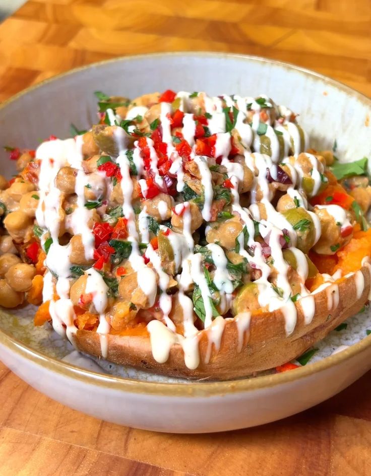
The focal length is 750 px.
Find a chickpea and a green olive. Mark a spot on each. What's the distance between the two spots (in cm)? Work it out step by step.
Chickpea: at (329, 233), depth: about 24.3 cm
Green olive: at (302, 227), depth: about 23.6 cm
Offset across the image: about 1.0 cm
Depth offset = 24.3 - 23.6 = 0.7 cm
Distance = sqrt(offset across the image^2 + depth offset^2) = sqrt(1.0^2 + 0.7^2) = 1.2 cm
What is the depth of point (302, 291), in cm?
23.0
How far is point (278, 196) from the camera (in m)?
0.25
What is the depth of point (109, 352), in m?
0.23
